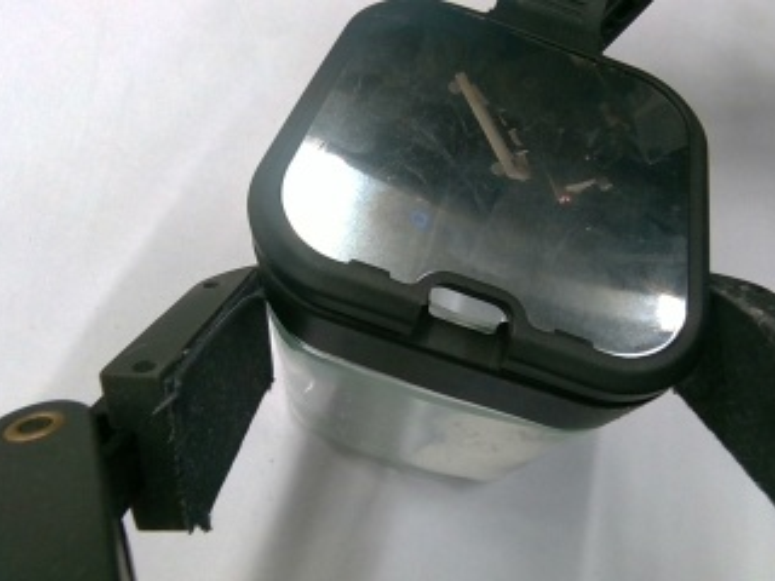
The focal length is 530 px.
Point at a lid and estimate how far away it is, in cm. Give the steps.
Position in the image: (485, 163)
Endpoints: (289, 123), (702, 261)
Size in the image = sqrt((702 - 289)^2 + (261 - 123)^2) = 435 px
Real size: about 6.6 cm
Distance = focal length * real size / size in the image = 530 * 6.6 / 435 = 8.0 cm
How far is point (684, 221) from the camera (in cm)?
8.2
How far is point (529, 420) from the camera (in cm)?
8.0
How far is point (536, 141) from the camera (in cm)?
8.5
